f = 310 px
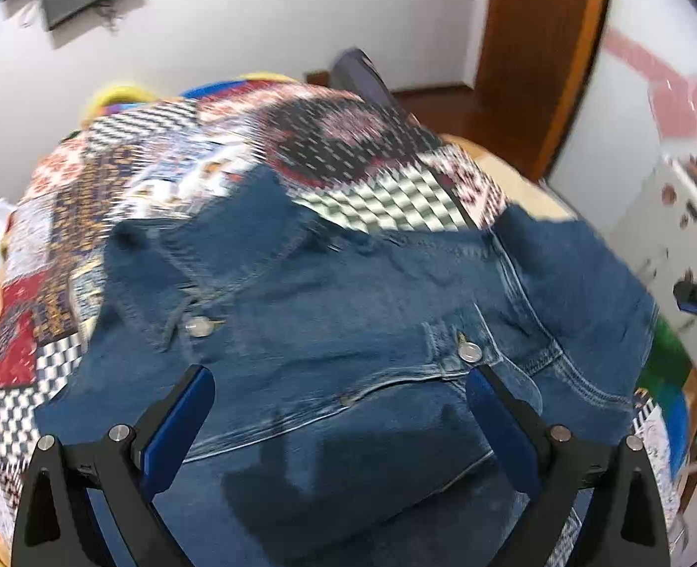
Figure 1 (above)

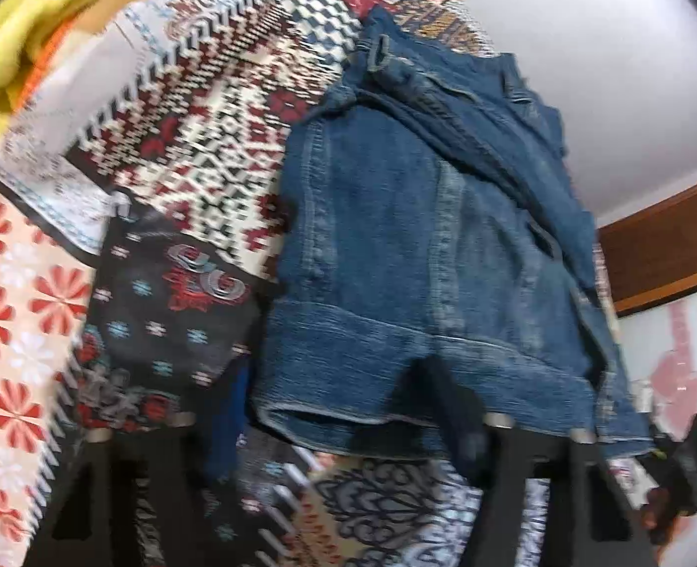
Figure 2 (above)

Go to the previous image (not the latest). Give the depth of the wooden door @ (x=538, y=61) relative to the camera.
Approx. 115.3 centimetres
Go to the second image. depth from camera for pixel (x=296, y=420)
Approx. 10.5 centimetres
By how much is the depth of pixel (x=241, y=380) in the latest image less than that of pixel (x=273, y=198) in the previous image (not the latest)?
16.1 centimetres
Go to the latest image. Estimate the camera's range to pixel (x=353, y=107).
Approx. 18.4 centimetres
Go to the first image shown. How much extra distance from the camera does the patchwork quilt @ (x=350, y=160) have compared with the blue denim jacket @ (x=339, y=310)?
Approx. 12.0 centimetres
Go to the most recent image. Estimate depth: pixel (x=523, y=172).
Approx. 25.1 centimetres
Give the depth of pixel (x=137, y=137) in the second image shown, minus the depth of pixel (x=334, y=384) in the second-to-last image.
-8.9 centimetres
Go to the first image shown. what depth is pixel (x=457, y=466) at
Approx. 15.6 centimetres
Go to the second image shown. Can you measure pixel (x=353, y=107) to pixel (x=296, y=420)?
Approx. 19.1 centimetres
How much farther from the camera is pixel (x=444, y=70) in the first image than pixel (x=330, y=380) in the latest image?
152.9 centimetres
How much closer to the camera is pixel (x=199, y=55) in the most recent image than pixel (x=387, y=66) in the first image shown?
132.4 centimetres
